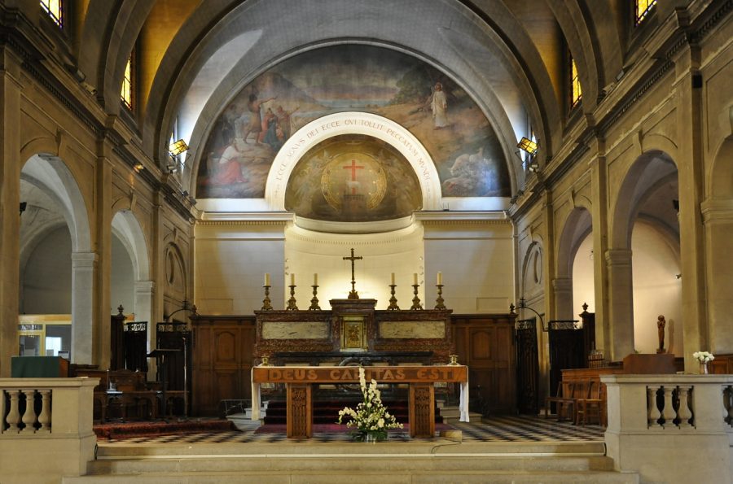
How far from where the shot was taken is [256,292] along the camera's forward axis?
27141 mm

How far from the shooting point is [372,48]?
91.4ft

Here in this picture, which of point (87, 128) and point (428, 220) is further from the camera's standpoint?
point (428, 220)

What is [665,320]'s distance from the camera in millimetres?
25594

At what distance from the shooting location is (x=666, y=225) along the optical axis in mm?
24984

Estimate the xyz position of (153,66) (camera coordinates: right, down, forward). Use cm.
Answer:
(-508, -420, 2169)

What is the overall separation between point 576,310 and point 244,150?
432 inches

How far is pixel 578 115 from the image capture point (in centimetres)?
2048

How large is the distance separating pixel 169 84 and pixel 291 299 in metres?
6.18

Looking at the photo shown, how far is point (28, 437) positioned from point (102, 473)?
0.93m

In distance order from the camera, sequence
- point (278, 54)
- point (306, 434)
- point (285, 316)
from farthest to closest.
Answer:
point (278, 54)
point (285, 316)
point (306, 434)

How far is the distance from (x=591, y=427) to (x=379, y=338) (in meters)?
6.58

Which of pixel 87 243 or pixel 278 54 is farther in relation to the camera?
pixel 278 54

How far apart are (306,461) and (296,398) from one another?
2.00 metres

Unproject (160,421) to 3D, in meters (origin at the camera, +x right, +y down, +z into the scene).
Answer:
(-3.60, 3.15, 15.91)

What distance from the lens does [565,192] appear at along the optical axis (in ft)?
70.0

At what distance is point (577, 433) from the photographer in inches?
532

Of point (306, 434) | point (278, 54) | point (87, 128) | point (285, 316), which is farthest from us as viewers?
point (278, 54)

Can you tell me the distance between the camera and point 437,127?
1096 inches

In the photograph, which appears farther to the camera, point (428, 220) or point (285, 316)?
point (428, 220)

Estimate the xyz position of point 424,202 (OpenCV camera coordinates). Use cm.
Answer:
(176, -118, 2748)

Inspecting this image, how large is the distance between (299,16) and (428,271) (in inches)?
326

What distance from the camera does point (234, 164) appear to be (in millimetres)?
27719
